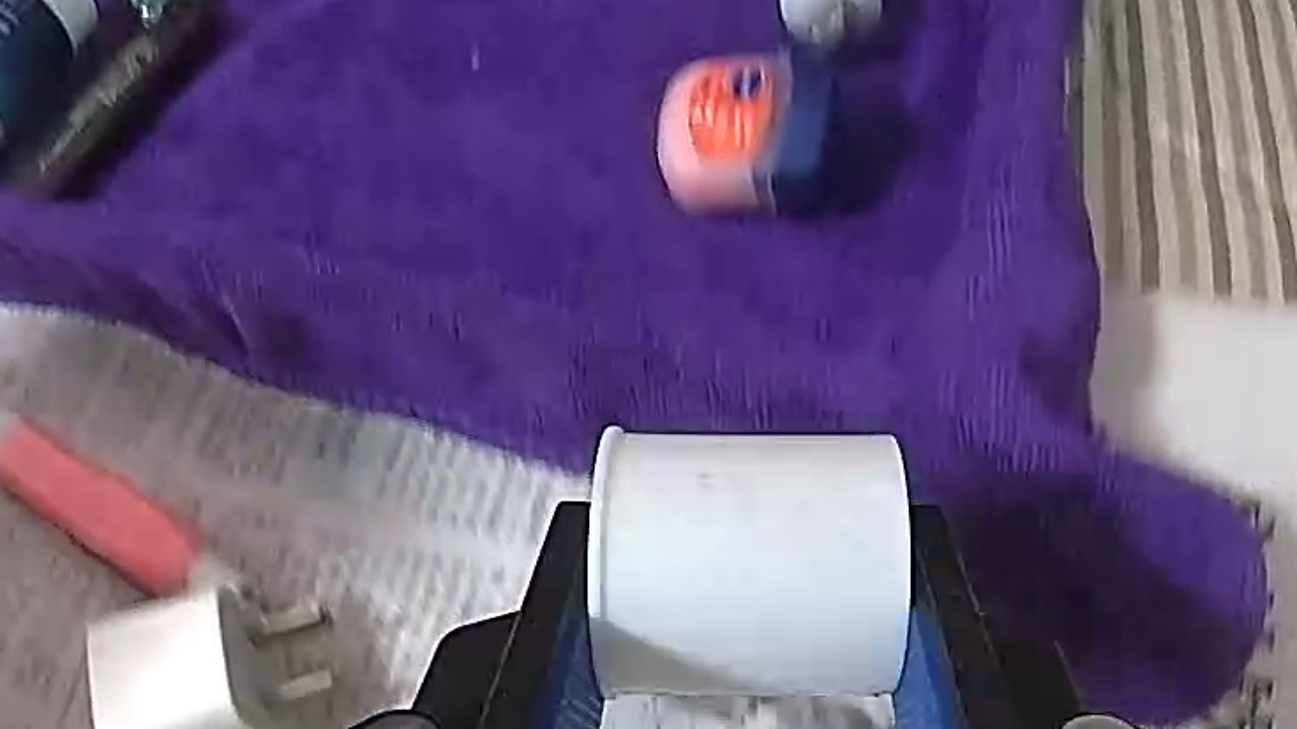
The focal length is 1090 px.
Prompt: Is the white cylinder @ (742,560)'s width bigger than 7.5 centimetres? Write 1 for yes and 0 for no.
Response: 0

Prompt: Estimate the camera's range to the white cylinder @ (742,560).
Response: approximately 10.7 centimetres

